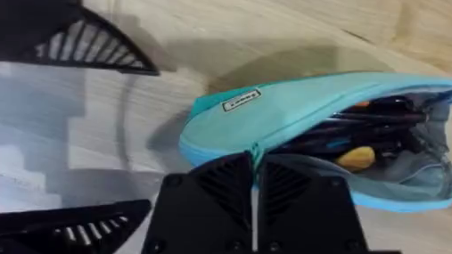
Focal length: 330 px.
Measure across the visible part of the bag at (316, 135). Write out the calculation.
Actual size ≈ 22.5 cm
Opposite edges: (185, 124), (446, 146)
Size in pixels = √((446 - 185)² + (146 - 124)²) = 262 px
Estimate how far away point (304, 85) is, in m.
0.226
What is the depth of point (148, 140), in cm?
30.3
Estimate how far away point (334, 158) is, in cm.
29.6
